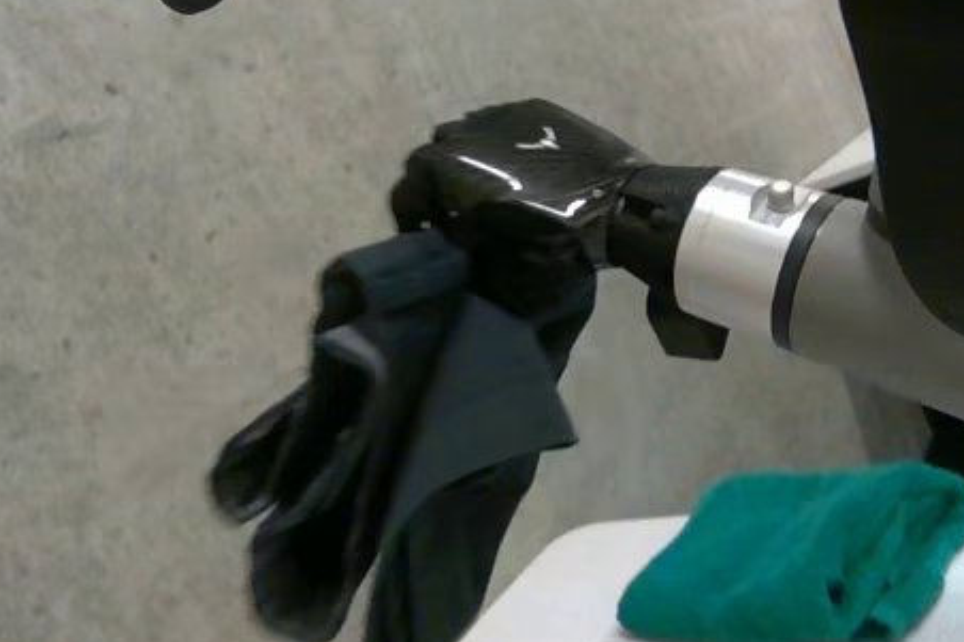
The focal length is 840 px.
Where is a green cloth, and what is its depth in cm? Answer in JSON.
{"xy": [798, 555], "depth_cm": 55.9}
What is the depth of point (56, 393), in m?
0.61
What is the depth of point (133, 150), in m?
0.71
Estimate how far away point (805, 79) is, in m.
1.89
